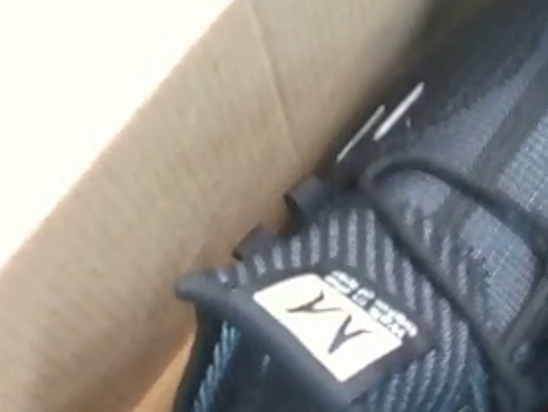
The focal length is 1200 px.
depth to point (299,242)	11.2 in
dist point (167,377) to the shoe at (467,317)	4.6 in
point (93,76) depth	10.5 in
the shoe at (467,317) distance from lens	10.9 in
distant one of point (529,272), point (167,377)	point (167,377)
